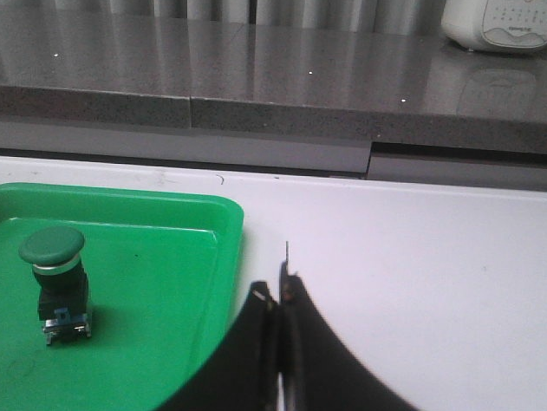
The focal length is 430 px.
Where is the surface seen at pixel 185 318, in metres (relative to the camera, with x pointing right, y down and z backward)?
(-0.067, 0.086, -0.329)

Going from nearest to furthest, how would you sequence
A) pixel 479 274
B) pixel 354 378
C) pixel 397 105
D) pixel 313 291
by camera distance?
1. pixel 354 378
2. pixel 313 291
3. pixel 479 274
4. pixel 397 105

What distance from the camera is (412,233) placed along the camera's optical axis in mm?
456

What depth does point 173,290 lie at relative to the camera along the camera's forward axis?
35.4cm

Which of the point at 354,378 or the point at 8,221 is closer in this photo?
the point at 354,378

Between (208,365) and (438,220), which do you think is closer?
(208,365)

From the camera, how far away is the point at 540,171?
55.1 cm

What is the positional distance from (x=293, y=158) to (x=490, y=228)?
0.793 ft

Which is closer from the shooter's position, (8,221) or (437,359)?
(437,359)

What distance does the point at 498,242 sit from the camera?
452 millimetres

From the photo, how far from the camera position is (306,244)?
42.7cm

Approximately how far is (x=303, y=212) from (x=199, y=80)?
24.1 centimetres

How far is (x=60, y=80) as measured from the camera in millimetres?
528

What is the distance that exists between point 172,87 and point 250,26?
1.783 ft

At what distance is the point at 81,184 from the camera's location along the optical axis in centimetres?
50.1

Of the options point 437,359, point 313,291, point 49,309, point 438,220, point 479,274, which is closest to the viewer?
point 49,309

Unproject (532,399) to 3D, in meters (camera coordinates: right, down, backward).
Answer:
(0.172, 0.128, -0.289)

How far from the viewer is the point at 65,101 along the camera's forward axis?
0.504 meters

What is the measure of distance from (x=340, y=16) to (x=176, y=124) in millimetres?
732

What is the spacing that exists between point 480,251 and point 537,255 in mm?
58

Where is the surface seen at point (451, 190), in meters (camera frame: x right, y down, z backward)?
(0.226, -0.019, -0.547)

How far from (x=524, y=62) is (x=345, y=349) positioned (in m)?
0.926

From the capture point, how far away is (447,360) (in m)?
0.313
